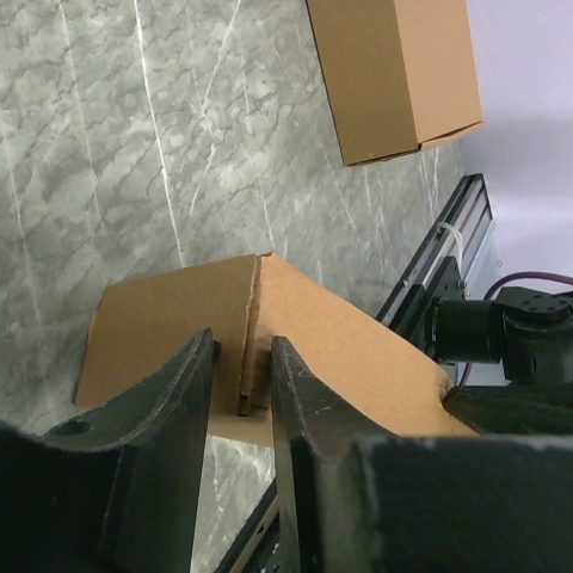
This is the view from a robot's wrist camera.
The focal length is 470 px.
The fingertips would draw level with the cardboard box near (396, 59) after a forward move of 245mm.
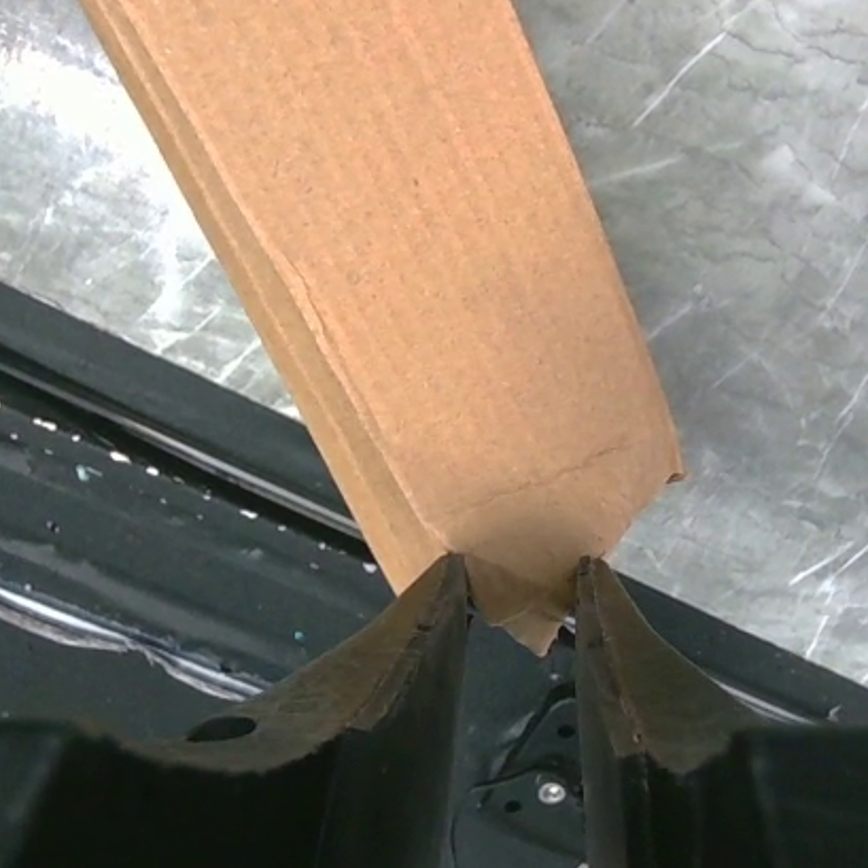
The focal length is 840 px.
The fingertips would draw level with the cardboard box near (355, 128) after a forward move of 41mm.
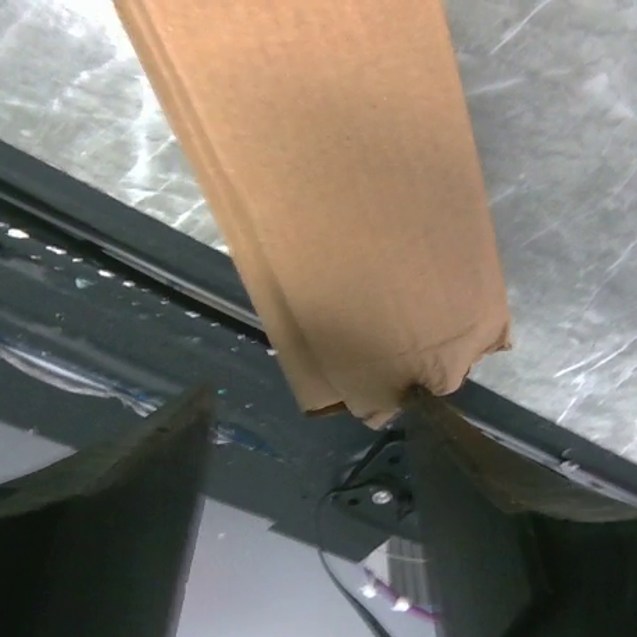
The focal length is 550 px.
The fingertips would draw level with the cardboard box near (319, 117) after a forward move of 22mm.
